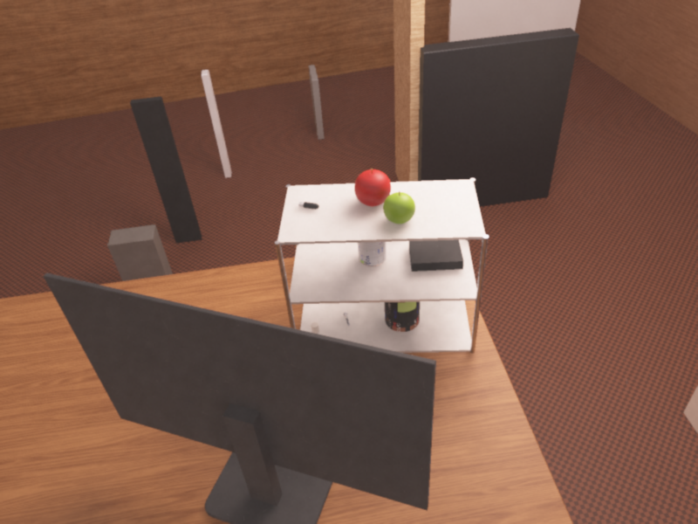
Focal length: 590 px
Of the two, the monitor located at (263, 400) and the box located at (435, 255), the one nearest the camera is the monitor.
The point at (389, 327) is at a depth of 143 cm.
Measured from the camera, the point at (144, 424) is 114 cm away.
In camera coordinates, the point at (459, 346) has a depth of 139 cm.
Of the point at (277, 427) and the point at (490, 327), the one with the larger depth is the point at (490, 327).
The estimated distance from the box located at (435, 255) to the point at (605, 399) is 141 cm.
The point at (503, 404) sits 127 cm from the camera.
